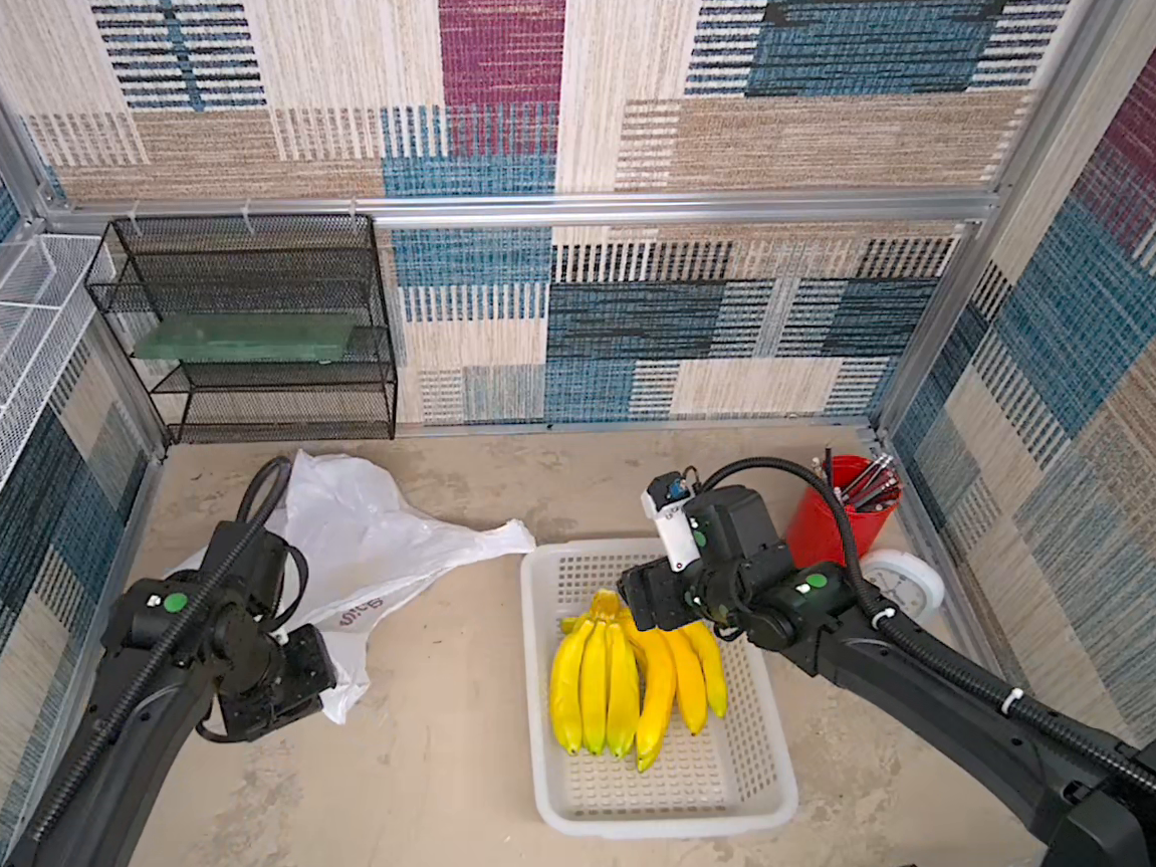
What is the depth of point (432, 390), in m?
1.217
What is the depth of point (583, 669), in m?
0.905
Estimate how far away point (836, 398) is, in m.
1.243
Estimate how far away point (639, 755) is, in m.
0.843
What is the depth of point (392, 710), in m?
0.938
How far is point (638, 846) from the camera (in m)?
0.836
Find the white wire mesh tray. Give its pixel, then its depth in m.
(2, 404), 0.724 m
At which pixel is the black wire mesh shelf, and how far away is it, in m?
(273, 327), 1.060 m
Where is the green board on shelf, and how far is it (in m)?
(177, 339), 1.006 m
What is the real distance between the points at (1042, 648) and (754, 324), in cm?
56.5
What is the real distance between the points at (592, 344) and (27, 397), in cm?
74.7
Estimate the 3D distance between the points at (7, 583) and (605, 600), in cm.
69.7
